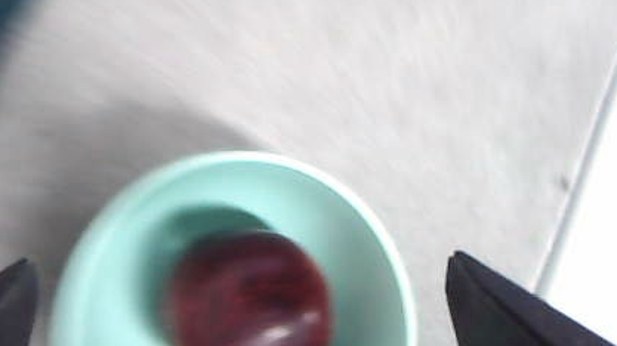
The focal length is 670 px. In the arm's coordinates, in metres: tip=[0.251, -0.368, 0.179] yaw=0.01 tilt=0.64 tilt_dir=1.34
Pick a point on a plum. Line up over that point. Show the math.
Plum: pixel (252, 314)
Where the gripper would land: (190, 282)
Error right in the picture: about 0.020 m
Error up in the picture: about -0.010 m
Picture right, in the arm's axes = (cos(yaw), sin(yaw)) = (cos(0.01), sin(0.01)) = (1.000, 0.010)
Picture up, in the arm's axes = (-sin(yaw), cos(yaw)) = (-0.010, 1.000)
Move = error right * picture right + error up * picture up = 0.020 * (1.000, 0.010) + (-0.010) * (-0.010, 1.000) = (0.020, -0.010) m
Goal = tip + move = (0.251, -0.368) + (0.020, -0.010) = (0.271, -0.378) m
Length of the move = sqrt(0.020^2 + (-0.010)^2) = 0.022 m
Lined up already (within 0.02 m)? 0.022 >= 0.02, so no
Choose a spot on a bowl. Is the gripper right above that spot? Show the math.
Bowl: pixel (98, 309)
Where the gripper would land: (190, 282)
Error right in the picture: about -0.031 m
Error up in the picture: about -0.009 m
Picture right, in the arm's axes = (cos(yaw), sin(yaw)) = (cos(0.01), sin(0.01)) = (1.000, 0.010)
Picture up, in the arm's axes = (-sin(yaw), cos(yaw)) = (-0.010, 1.000)
Move = error right * picture right + error up * picture up = -0.031 * (1.000, 0.010) + (-0.009) * (-0.010, 1.000) = (-0.031, -0.009) m
Goal = tip + move = (0.251, -0.368) + (-0.031, -0.009) = (0.220, -0.377) m
Length of the move = sqrt((-0.031)^2 + (-0.009)^2) = 0.032 m
Lined up (within 0.02 m)? 0.032 >= 0.02, so no
